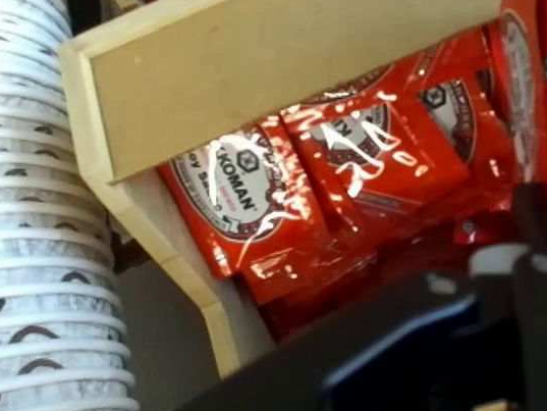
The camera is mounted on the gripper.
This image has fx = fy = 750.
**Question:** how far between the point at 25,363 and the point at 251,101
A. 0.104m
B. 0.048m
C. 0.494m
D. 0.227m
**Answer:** A. 0.104m

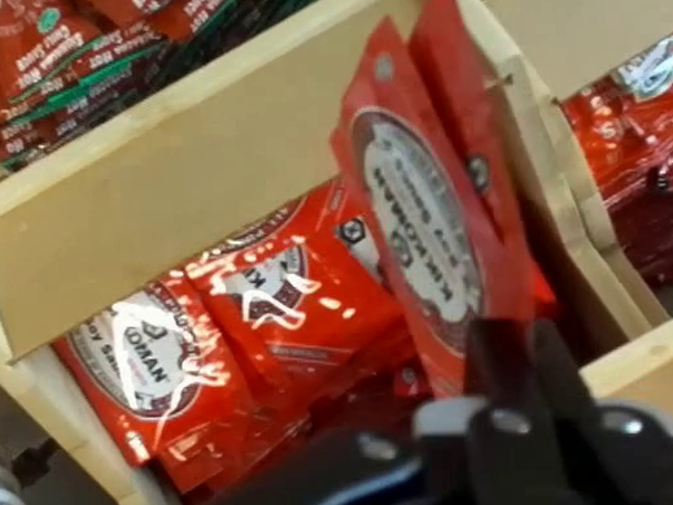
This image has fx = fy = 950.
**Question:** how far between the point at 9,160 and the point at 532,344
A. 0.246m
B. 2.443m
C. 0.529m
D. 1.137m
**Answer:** A. 0.246m

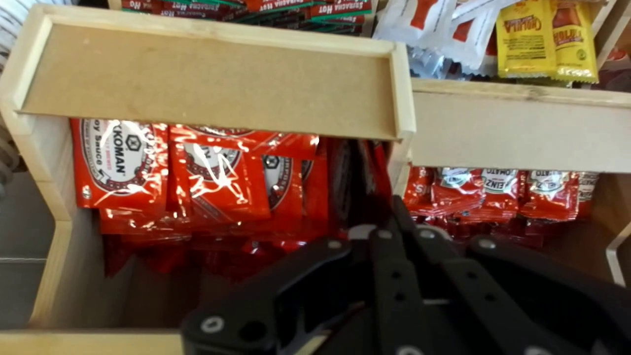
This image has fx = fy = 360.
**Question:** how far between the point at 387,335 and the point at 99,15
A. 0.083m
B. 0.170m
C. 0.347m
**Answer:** B. 0.170m

